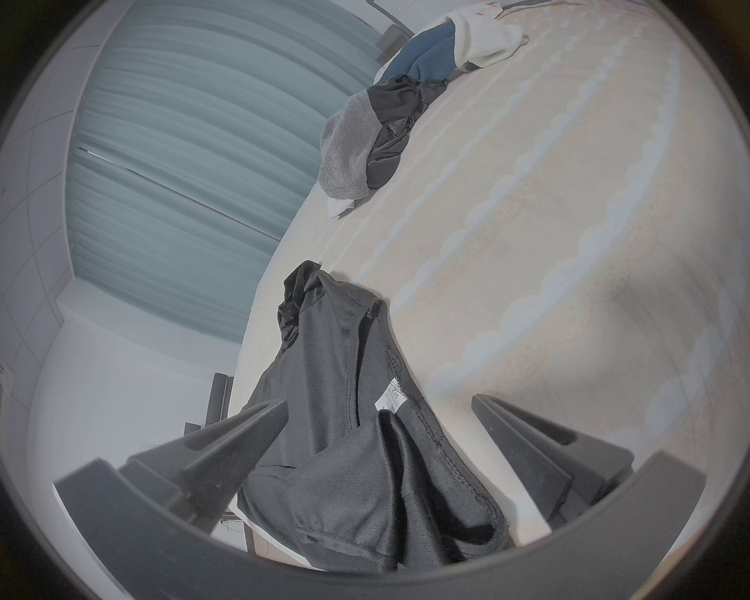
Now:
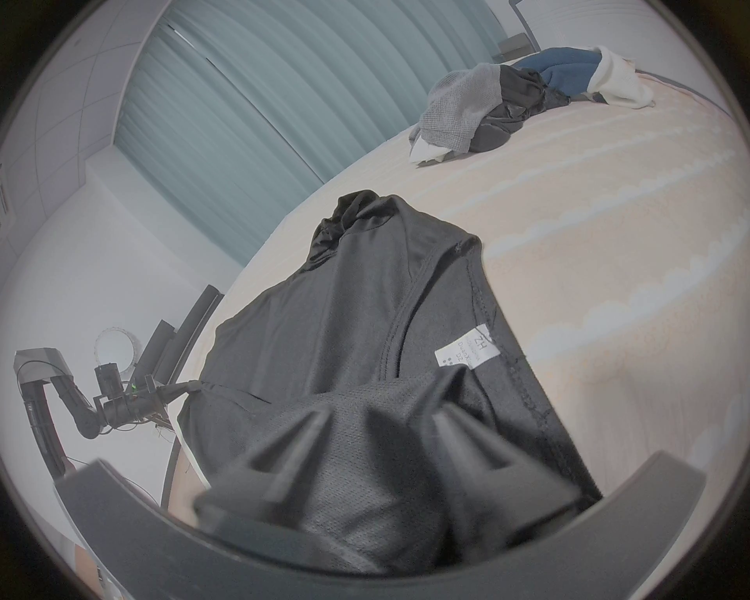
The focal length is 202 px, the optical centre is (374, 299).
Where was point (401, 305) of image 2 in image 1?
[347, 372]
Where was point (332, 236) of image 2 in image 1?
[292, 316]
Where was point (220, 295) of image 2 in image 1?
[229, 379]
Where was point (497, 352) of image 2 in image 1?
[405, 398]
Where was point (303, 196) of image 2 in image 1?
[266, 259]
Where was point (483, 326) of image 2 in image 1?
[394, 379]
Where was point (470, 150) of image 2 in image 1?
[371, 189]
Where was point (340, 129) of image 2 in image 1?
[272, 187]
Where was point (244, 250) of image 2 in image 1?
[234, 327]
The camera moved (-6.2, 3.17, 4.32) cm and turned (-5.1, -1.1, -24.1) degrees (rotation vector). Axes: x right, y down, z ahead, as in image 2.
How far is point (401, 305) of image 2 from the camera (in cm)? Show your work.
Same point in image 1: (347, 372)
Lens distortion: small
With the camera's turn undone = (347, 372) rotated by (5.1, 1.1, 24.1) degrees = (328, 337)
Shift in x = 328 - 401 = -73 px
Pixels from centre = 328 - 374 = -46 px
Depth = (focal length * move right - pixels from centre * move ahead) / shift = (202 * (-6.2) - (-46) * 4.32) / (-73) = (-1252.4 - (-198.72)) / (-73) = -1053.68 / (-73) = 14.4 cm
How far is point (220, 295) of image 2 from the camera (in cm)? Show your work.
Same point in image 1: (229, 379)
Lens distortion: too large to triangulate
Depth by eye ~ 196.3 cm
